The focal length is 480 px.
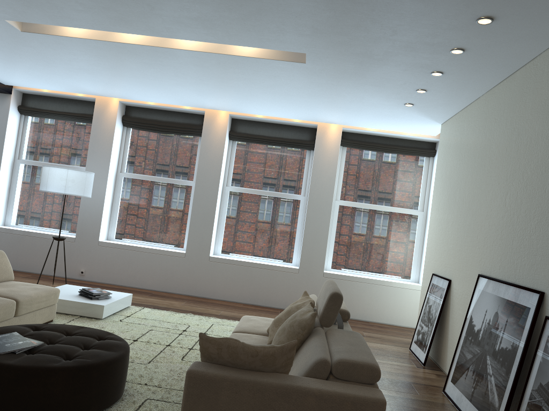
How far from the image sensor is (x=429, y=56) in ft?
13.8

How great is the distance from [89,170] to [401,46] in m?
5.63

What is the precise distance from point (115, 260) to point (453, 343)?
528 centimetres

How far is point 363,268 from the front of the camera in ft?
25.7

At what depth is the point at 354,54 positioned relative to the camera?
4.39m

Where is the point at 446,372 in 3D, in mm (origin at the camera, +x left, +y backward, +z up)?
(-1826, -5038, -1775)

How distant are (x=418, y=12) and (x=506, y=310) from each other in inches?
92.9

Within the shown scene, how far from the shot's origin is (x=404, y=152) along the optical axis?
778 centimetres

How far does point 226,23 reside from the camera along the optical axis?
4.05 metres

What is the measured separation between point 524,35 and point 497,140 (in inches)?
45.9

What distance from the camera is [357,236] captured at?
785 cm

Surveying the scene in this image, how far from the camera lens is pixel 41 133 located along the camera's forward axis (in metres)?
8.27

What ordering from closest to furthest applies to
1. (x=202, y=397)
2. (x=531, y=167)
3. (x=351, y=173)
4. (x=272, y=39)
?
(x=202, y=397)
(x=531, y=167)
(x=272, y=39)
(x=351, y=173)

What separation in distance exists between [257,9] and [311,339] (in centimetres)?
251

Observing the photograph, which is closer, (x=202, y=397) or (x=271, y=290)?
(x=202, y=397)

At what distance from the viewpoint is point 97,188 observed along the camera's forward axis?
778 cm

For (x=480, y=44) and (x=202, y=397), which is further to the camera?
(x=480, y=44)

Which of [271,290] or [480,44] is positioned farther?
[271,290]

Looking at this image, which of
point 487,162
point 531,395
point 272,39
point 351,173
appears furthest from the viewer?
point 351,173

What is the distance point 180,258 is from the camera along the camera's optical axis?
7.66 metres

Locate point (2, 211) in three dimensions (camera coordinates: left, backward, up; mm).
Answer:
(4630, -8106, -96)

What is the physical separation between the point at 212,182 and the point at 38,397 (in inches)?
203

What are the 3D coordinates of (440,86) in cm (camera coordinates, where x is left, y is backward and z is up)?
(-174, -497, 124)
